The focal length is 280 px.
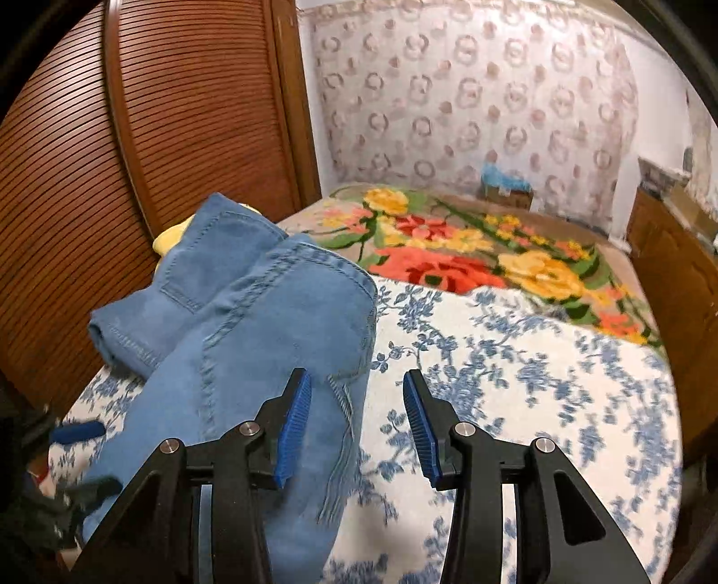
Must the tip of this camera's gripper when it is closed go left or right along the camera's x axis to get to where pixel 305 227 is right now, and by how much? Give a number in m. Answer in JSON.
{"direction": "left", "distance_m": 0.194}

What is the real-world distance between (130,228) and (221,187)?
0.454 m

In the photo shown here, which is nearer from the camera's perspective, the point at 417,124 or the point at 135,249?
the point at 135,249

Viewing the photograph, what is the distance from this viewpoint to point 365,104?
173.7cm

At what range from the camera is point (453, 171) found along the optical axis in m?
1.811

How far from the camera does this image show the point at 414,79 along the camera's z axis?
146.6 cm

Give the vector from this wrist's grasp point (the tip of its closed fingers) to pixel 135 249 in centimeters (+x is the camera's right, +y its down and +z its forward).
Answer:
(-79.5, -23.6, 63.1)

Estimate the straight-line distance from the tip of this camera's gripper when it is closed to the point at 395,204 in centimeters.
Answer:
113.9

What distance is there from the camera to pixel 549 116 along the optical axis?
3.944 feet

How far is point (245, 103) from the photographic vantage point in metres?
0.968

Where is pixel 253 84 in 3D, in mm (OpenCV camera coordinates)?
(-489, -1067, 959)

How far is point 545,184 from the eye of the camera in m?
1.521

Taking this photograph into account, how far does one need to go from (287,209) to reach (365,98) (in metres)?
1.161

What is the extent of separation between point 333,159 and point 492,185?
1.321 m

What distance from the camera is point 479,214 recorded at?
1.095 metres

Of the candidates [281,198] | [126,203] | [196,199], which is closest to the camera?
[126,203]

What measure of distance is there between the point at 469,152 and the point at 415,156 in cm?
41.6

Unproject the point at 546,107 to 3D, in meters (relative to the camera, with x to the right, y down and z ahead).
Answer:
(1.298, -1.338, 1.170)

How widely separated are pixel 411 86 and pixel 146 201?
6.030ft

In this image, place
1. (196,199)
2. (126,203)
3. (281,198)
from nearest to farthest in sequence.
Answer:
(126,203) → (196,199) → (281,198)

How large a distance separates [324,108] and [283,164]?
1.014m

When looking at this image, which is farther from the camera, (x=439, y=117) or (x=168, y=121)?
(x=439, y=117)

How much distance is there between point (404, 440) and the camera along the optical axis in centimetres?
31.6

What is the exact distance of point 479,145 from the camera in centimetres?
159.9

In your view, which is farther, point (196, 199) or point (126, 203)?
point (196, 199)

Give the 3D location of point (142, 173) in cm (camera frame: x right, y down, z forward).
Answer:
(-75.0, -46.5, 68.1)
